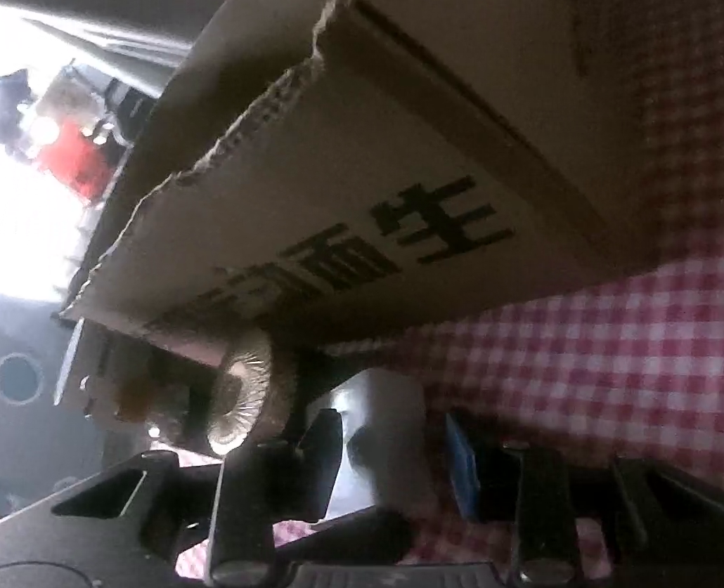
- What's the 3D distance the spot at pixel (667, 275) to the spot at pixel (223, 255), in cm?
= 13.2
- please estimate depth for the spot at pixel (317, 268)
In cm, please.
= 16.1
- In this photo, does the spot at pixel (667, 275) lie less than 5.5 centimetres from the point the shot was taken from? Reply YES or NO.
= NO
